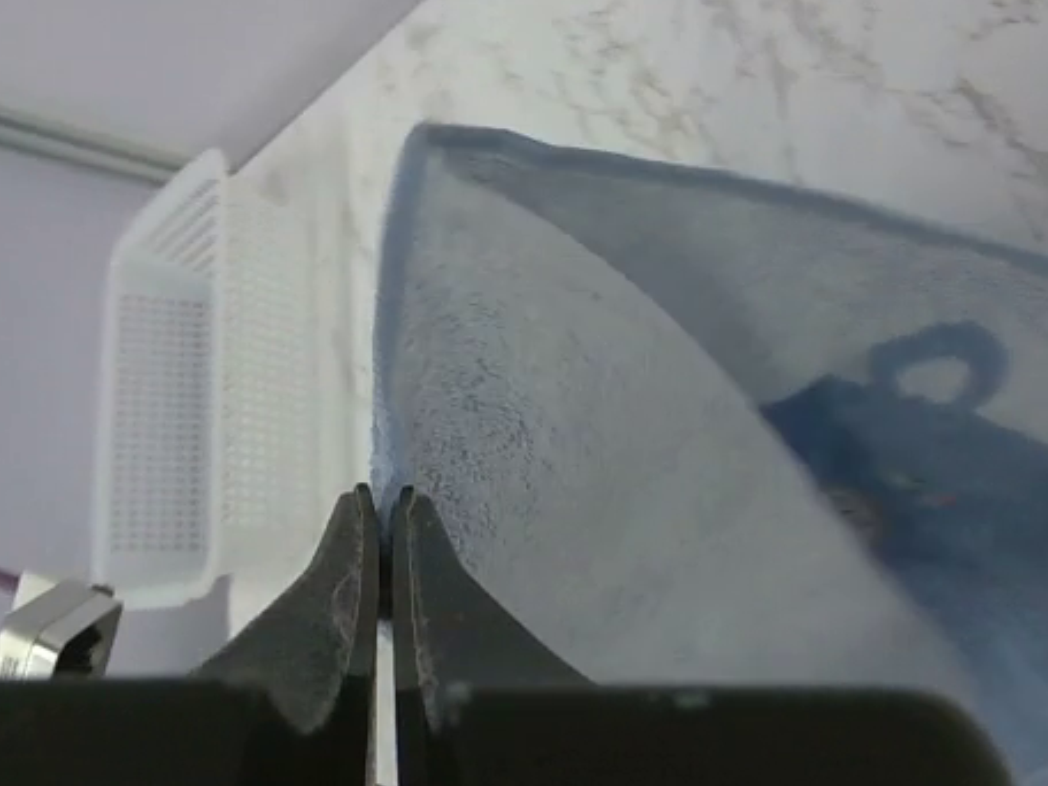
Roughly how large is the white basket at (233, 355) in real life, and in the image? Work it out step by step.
Actual span ≈ 33.3 cm
Edges: (206, 588), (214, 151)
Span in pixels = √((214 − 206)² + (588 − 151)²) = 437 px
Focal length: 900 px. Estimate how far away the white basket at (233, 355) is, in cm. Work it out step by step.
Distance from the camera = focal length × actual span / span in pixels = 900 × 33.3 / 437 = 68.6 cm
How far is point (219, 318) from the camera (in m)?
0.649
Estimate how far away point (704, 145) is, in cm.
44.9
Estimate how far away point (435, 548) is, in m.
0.117
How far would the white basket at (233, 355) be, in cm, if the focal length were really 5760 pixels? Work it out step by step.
Distance from the camera = focal length × actual span / span in pixels = 5760 × 33.3 / 437 = 438.9 cm
